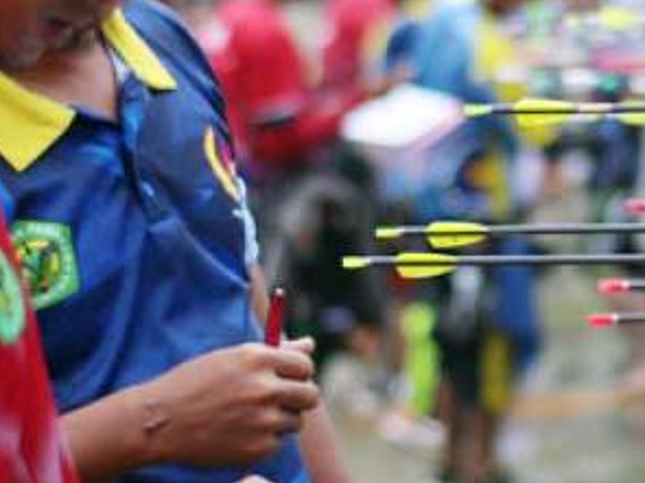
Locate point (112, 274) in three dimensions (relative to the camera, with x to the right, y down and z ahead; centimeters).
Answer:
(-22, 3, 241)

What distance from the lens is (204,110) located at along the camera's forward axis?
8.50ft

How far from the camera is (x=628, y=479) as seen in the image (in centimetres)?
759

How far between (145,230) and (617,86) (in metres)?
1.84

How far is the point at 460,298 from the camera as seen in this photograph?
284 inches

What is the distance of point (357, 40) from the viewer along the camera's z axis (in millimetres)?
10433

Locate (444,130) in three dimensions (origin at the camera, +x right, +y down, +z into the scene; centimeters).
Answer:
(36, -33, 683)

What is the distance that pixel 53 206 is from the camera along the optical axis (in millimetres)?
2420

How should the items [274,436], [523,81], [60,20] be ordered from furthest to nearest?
[523,81] → [274,436] → [60,20]

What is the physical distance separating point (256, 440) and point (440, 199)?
5004 millimetres

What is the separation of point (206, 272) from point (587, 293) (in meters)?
9.45

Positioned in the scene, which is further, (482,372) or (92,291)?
(482,372)

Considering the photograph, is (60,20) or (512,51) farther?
(512,51)

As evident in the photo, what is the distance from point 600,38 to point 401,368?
451 cm

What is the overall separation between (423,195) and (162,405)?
5065mm

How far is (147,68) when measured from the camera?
8.41 ft

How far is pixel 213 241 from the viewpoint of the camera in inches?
98.7

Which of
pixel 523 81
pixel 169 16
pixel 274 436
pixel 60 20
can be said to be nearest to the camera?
pixel 60 20

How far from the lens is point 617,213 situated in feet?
31.7

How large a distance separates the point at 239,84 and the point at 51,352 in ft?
15.0

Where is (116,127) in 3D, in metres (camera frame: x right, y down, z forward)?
(-0.22, -0.12, 2.48)

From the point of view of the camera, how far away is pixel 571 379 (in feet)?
31.7

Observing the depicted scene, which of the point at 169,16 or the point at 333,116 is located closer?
the point at 169,16
